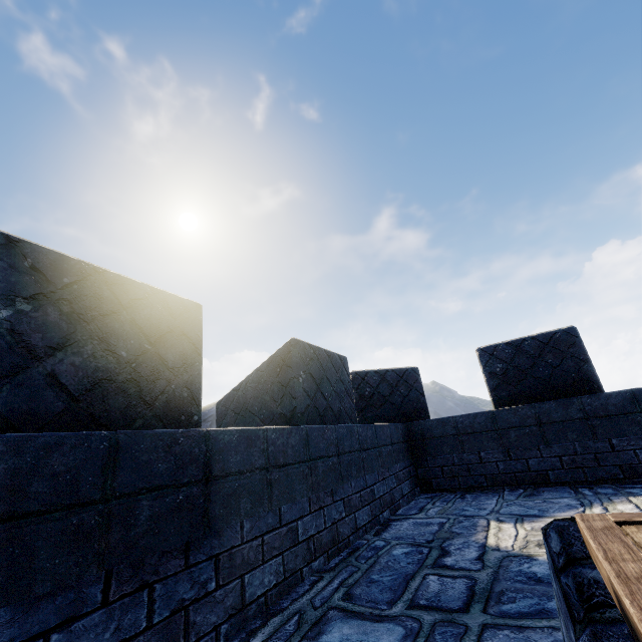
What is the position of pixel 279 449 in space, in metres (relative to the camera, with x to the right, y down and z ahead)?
(-0.31, 0.95, 2.37)

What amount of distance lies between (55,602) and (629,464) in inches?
210

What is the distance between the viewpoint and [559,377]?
4.55 meters

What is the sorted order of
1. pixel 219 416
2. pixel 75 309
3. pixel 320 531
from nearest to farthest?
pixel 75 309, pixel 320 531, pixel 219 416

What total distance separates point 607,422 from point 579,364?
82 centimetres

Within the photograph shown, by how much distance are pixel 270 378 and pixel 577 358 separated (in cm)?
426

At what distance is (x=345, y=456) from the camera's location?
125 inches

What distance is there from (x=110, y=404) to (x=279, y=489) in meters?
1.23

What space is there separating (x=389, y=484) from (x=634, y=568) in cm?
248

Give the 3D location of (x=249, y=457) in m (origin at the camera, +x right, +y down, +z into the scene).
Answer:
(-0.47, 0.89, 2.09)

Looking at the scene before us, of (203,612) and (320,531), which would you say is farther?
(320,531)

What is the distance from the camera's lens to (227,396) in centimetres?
380

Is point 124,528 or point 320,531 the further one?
point 320,531

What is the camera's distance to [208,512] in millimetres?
1733

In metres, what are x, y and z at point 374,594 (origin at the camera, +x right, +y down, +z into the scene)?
(0.32, 1.61, 1.89)

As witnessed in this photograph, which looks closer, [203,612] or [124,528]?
[124,528]

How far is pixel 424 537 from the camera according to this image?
9.18 ft

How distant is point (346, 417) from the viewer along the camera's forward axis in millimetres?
4051

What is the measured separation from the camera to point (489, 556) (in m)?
2.21

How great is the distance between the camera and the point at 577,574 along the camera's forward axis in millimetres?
2670

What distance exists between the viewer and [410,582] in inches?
77.9

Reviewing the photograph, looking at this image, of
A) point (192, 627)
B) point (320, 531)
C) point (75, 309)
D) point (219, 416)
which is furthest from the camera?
point (219, 416)

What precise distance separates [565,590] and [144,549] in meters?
3.11
